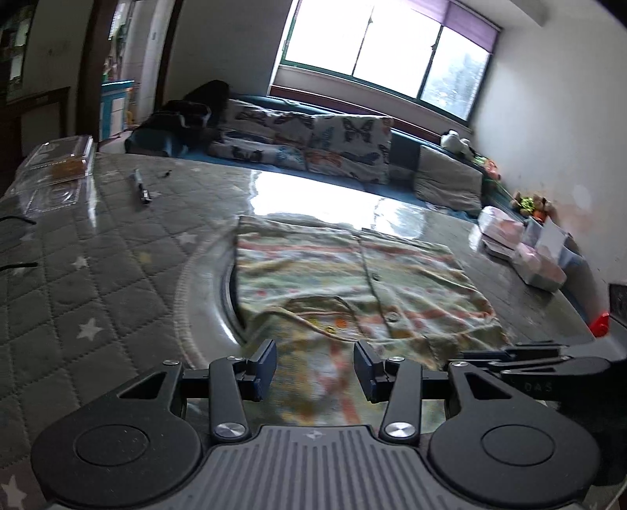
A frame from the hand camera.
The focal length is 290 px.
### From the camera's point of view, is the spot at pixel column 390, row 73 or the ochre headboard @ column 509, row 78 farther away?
Not in this picture

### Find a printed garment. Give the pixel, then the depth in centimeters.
column 353, row 283, 33 cm

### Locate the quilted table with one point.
column 98, row 275

